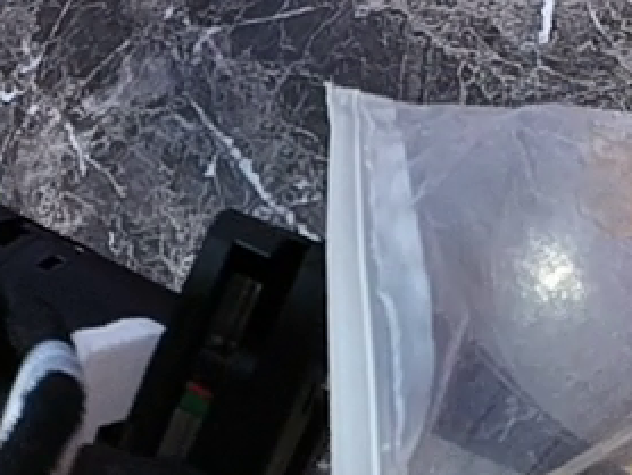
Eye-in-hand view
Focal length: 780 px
Query: How much farther off is pixel 82,14 than pixel 196,35?
a) 7 cm b) 12 cm
Result: a
Query: how far away is pixel 82,14 from pixel 233,57
a) 22 cm b) 31 cm c) 10 cm d) 15 cm
Result: d
Query: what is distance of pixel 105,385 to the camera
a) 13 cm b) 23 cm
Result: a
